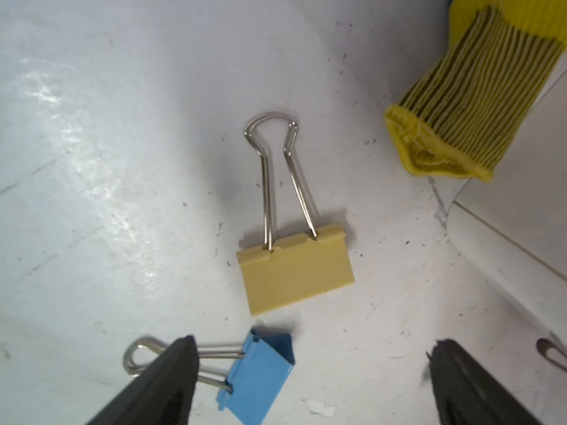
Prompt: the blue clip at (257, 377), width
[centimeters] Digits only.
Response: 2.9

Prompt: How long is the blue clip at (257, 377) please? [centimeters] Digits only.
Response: 5.0

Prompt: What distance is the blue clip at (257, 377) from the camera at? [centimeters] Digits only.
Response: 16.0

